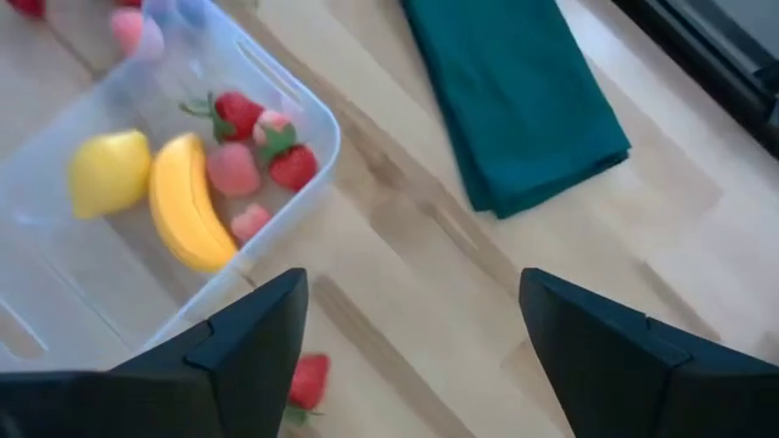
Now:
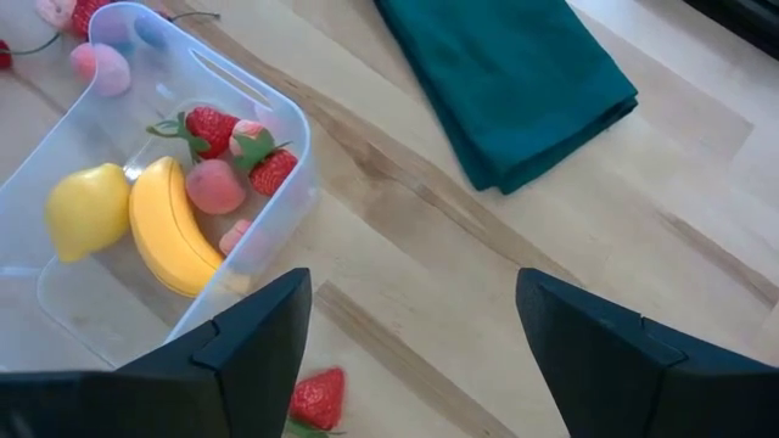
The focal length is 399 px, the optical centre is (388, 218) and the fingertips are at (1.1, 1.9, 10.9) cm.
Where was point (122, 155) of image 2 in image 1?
[144, 121]
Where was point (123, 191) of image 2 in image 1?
[146, 161]
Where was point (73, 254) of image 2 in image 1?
[87, 213]
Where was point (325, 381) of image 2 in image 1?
[311, 366]
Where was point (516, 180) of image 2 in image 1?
[512, 207]
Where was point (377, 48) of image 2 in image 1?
[404, 63]
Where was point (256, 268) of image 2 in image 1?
[263, 251]
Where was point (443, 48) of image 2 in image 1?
[464, 75]
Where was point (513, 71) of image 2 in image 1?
[523, 106]
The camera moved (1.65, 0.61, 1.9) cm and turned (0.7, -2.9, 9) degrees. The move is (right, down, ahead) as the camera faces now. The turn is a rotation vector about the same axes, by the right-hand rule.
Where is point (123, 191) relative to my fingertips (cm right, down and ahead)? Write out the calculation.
In image 1: (146, 161)
Lens distortion: small
Corrected for the turn = (146, 161) rotated by (-0.7, 2.9, -9) degrees = (168, 203)
Disparity in x = 168 - 123 = 45 px
Pixels from centre = 168 - 388 = -220 px
Depth = (focal length * move right - pixels from centre * move ahead) / disparity = (399 * 1.65 - (-220) * 1.9) / 45 = (658.35 - (-418)) / 45 = 1076.35 / 45 = 23.9 cm
Right of the camera: about -16.1 cm
Down from the camera: about -1.7 cm
From the fingertips = (right, down, depth) - fingertips = (-16.1, -1.7, 23.9) - (1.1, 1.9, 10.9) = (-17.2, -3.6, 13.0) cm
Would closing now pinch that exact spot? no
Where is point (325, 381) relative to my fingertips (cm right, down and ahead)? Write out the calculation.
In image 1: (311, 366)
Lens distortion: small
Corrected for the turn = (311, 366) rotated by (-0.7, 2.9, -9) degrees = (356, 379)
Disparity in x = 356 - 325 = 31 px
Pixels from centre = 356 - 388 = -32 px
Depth = (focal length * move right - pixels from centre * move ahead) / disparity = (399 * 1.65 - (-32) * 1.9) / 31 = (658.35 - (-60.8)) / 31 = 719.15 / 31 = 23.2 cm
Right of the camera = (x - centre x) * depth / focal length = (325 - 388) * 23.2 / 399 = -3.7 cm
Down from the camera = (y - centre y) * depth / focal length = (381 - 218) * 23.2 / 399 = 9.5 cm
From the fingertips = (right, down, depth) - fingertips = (-3.7, 9.5, 23.2) - (1.1, 1.9, 10.9) = (-4.8, 7.6, 12.3) cm
Would closing now pinch that exact spot? no
